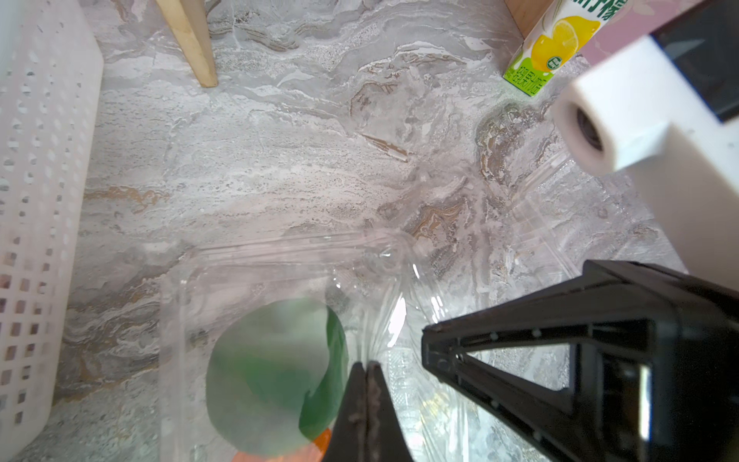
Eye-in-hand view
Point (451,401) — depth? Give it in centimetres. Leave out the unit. 20.5
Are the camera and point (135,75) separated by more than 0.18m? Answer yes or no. yes
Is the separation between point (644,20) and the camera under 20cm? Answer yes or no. no
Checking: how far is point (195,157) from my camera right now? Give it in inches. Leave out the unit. 8.8
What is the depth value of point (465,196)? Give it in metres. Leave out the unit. 0.258
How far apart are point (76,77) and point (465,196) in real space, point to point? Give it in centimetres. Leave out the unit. 33.1
